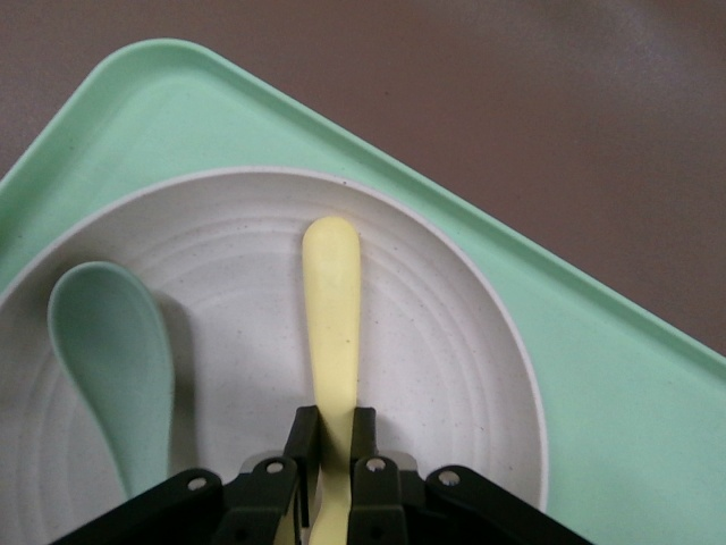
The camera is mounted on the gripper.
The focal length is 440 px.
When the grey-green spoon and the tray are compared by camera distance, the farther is the tray.
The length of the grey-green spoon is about 70 millimetres.
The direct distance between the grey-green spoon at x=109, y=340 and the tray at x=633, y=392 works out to 209 millimetres.
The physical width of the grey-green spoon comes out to 33 millimetres.
